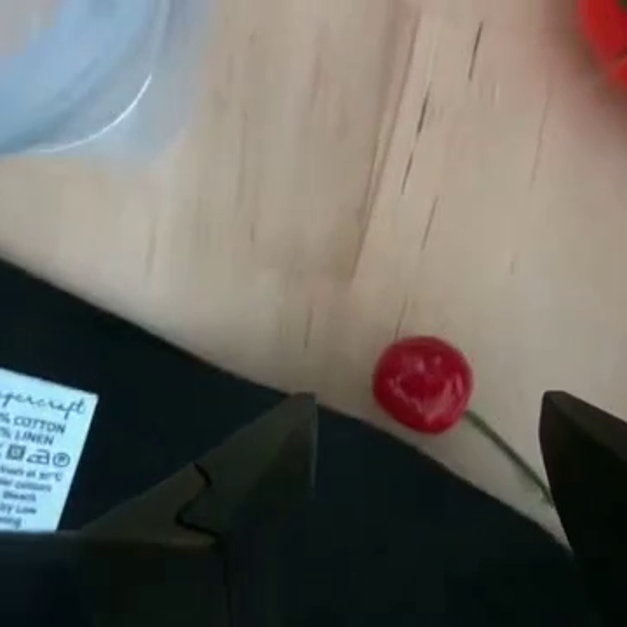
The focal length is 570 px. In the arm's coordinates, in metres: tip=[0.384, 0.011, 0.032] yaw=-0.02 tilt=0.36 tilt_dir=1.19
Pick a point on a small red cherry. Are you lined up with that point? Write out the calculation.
Small red cherry: at (424, 384)
Spot straight below the gripper: (414, 396)
Error right in the image: about 0.002 m
Error up in the image: about 0.003 m
Image right, in the arm's axes = (cos(yaw), sin(yaw)) = (cos(-0.02), sin(-0.02)) = (1.000, -0.020)
Image up, in the arm's axes = (-sin(yaw), cos(yaw)) = (0.020, 1.000)
Move = error right * image right + error up * image up = 0.002 * (1.000, -0.020) + 0.003 * (0.020, 1.000) = (0.002, 0.003) m
Goal = tip + move = (0.384, 0.011) + (0.002, 0.003) = (0.386, 0.014) m
Length of the move = sqrt(0.002^2 + 0.003^2) = 0.004 m
Lined up (within 0.02 m)? 0.004 < 0.02, so yes
